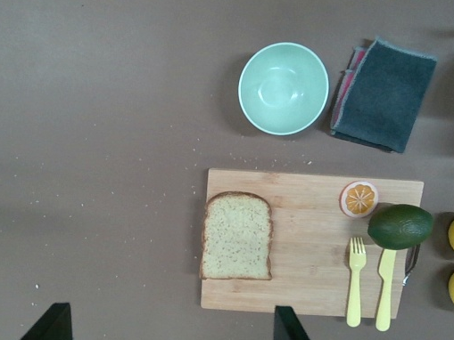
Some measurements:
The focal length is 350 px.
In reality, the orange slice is 5.7 centimetres wide.
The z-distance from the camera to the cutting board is 54.1 centimetres.
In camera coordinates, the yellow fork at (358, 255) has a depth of 53.7 centimetres.
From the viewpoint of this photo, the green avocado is 47.5 centimetres away.
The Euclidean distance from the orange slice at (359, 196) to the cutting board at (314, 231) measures 8.7 centimetres.
